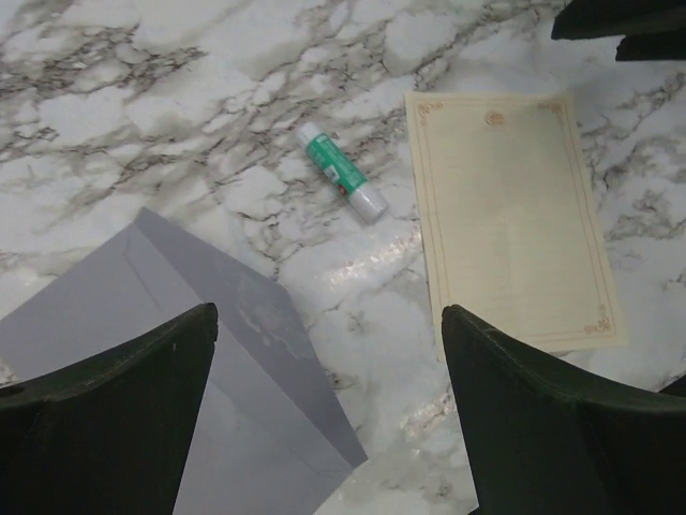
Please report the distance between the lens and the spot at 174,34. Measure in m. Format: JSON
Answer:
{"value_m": 0.321}
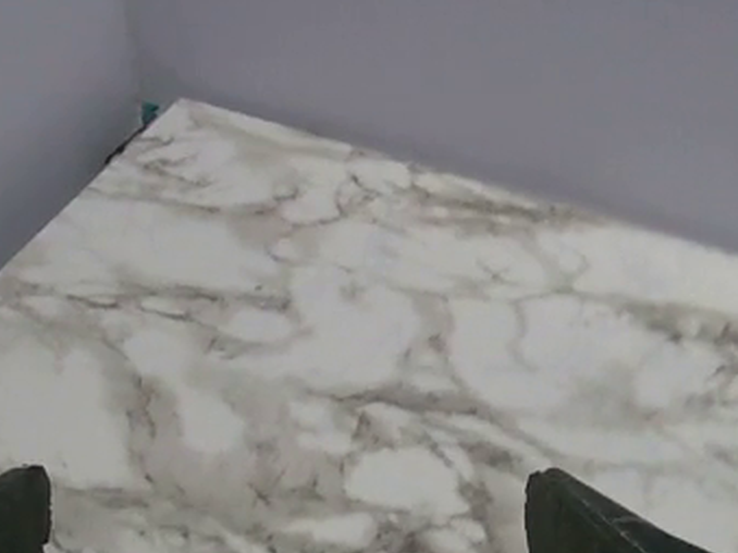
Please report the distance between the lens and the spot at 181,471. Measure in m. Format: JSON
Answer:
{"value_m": 0.398}
